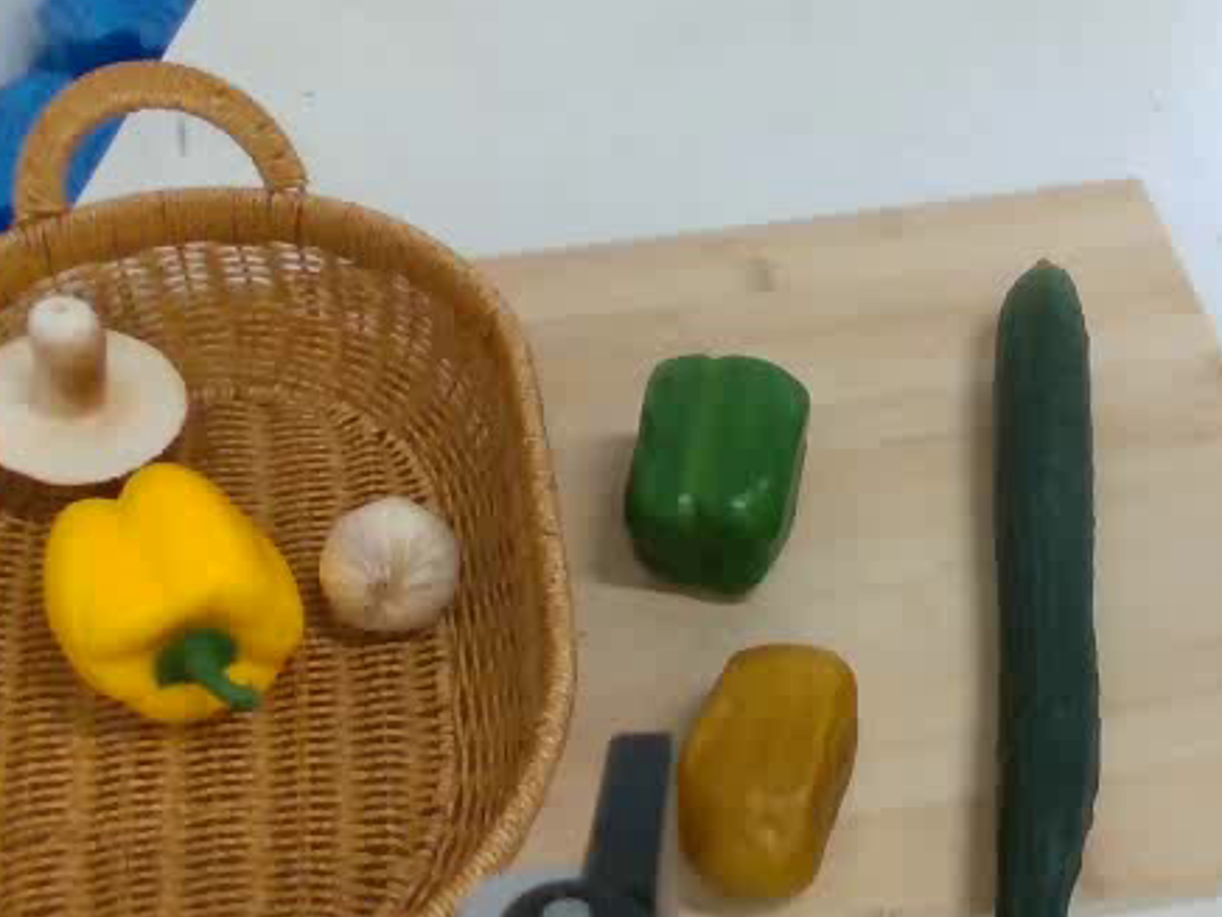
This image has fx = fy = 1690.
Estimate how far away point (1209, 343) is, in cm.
74.1
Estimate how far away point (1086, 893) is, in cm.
58.0
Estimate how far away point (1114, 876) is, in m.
0.585
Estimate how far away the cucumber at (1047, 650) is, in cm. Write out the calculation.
Real span ≈ 3.5 cm
Opposite edges: (999, 650), (1097, 650)
Apparent span = 1097 − 999 = 98 px
Distance = focal length × real span / apparent span = 1690 × 3.5 / 98 = 60.4 cm
